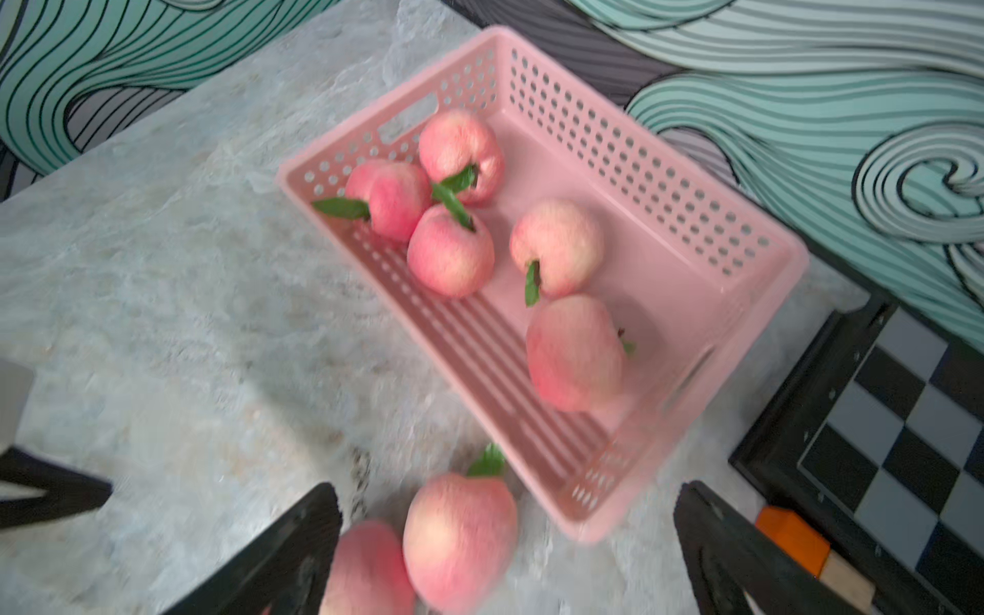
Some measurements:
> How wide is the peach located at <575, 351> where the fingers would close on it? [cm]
Around 6.8 centimeters across.
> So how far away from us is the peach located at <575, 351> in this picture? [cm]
Approximately 24.0 centimeters.
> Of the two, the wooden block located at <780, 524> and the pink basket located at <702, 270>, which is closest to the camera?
Closer: the wooden block
